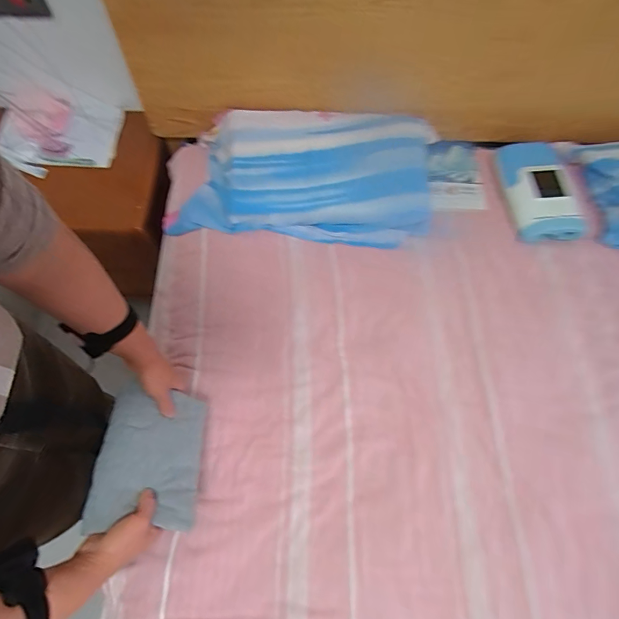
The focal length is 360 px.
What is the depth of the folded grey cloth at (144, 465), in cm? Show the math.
Endpoints: (174, 390), (173, 531)
True size ≈ 21.3 cm
Apparent size = √((174 − 173)² + (531 − 390)²) = 141 px
Distance from the camera = focal length × true size / apparent size = 360 × 21.3 / 141 = 54.4 cm
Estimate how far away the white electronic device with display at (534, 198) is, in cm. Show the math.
Endpoints: (521, 143), (556, 240)
True size ≈ 27.3 cm
Apparent size = √((556 − 521)² + (240 − 143)²) = 103 px
Distance from the camera = focal length × true size / apparent size = 360 × 27.3 / 103 = 95.4 cm
